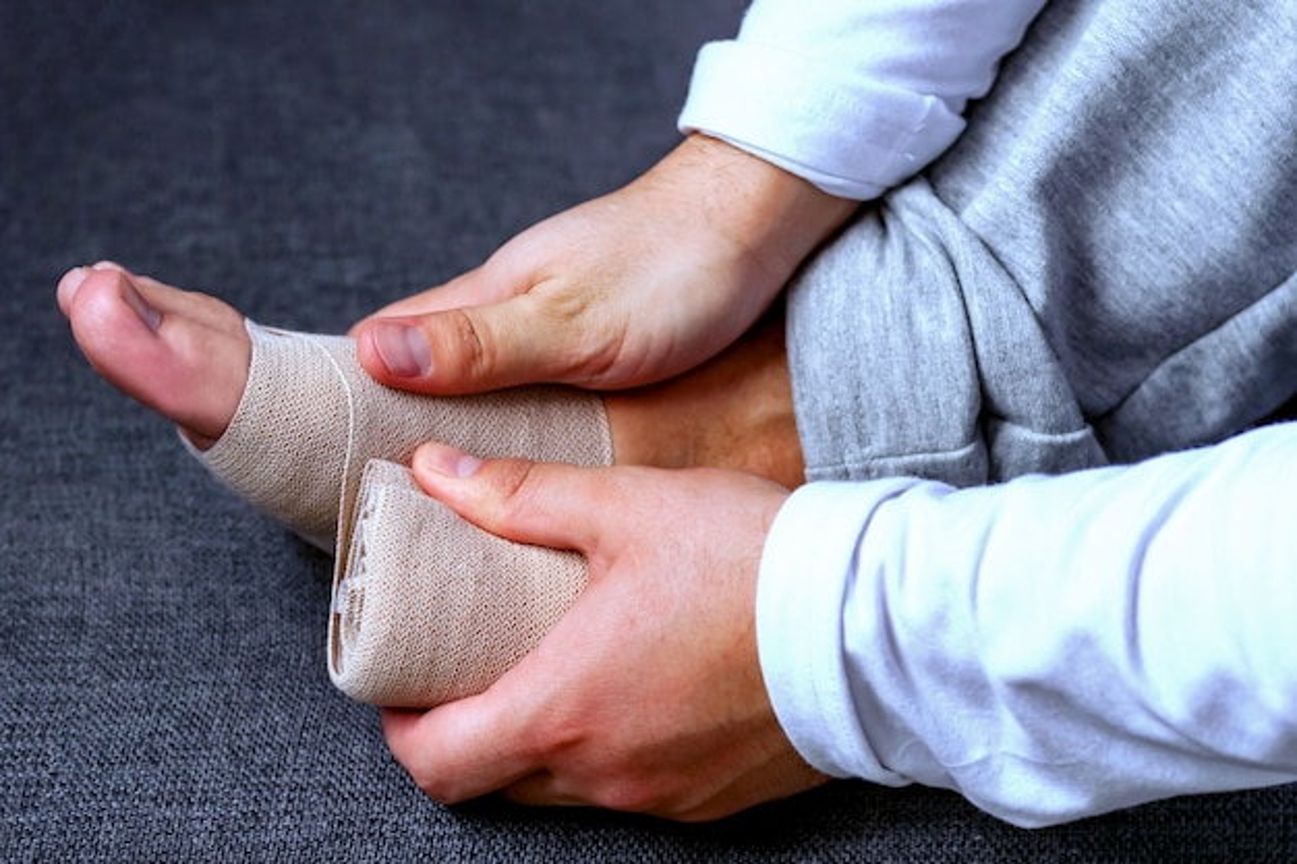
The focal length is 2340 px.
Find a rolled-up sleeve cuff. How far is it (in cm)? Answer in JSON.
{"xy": [817, 624], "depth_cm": 72.3}
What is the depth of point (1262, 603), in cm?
67.2
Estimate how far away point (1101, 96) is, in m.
0.833
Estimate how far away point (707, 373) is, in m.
0.889
